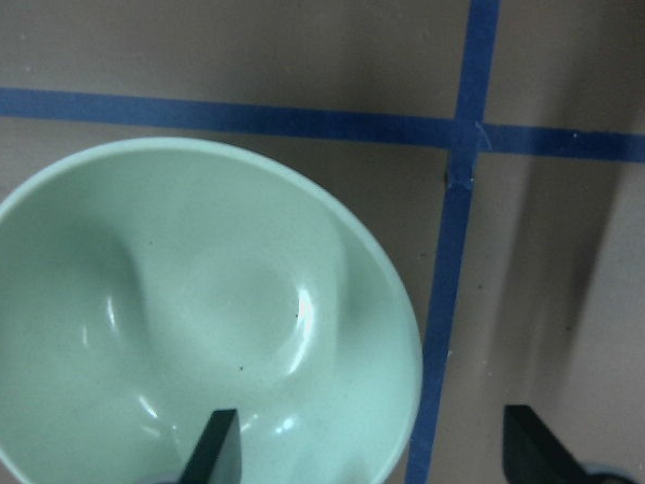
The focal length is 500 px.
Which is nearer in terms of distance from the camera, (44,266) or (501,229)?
(44,266)

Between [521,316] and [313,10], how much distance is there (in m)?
0.135

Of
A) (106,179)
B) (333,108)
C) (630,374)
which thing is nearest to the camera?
(106,179)

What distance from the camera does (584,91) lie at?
16.9 cm

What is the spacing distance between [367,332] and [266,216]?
2.05 inches

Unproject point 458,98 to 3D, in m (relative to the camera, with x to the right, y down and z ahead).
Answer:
(0.047, -0.049, 0.171)

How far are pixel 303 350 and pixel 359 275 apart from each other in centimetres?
5.0

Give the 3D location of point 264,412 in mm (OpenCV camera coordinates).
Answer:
(-23, 67, 197)

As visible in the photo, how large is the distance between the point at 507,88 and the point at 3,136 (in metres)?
0.180

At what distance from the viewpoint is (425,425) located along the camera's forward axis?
0.207m

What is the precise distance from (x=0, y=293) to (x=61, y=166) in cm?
4.8

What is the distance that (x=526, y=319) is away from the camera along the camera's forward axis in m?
0.192

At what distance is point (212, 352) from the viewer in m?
0.198

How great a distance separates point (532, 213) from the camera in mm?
181

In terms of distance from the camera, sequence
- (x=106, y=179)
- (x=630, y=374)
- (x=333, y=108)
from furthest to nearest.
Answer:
1. (x=630, y=374)
2. (x=333, y=108)
3. (x=106, y=179)

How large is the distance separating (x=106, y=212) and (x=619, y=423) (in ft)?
0.703

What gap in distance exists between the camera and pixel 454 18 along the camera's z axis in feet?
0.541

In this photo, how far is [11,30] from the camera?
0.173 m

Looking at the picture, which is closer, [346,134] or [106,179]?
[106,179]

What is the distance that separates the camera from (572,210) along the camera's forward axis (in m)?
0.180

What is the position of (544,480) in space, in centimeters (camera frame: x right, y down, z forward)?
(5.3, 5.7, 11.8)

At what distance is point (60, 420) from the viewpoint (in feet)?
0.554

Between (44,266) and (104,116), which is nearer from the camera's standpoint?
(44,266)
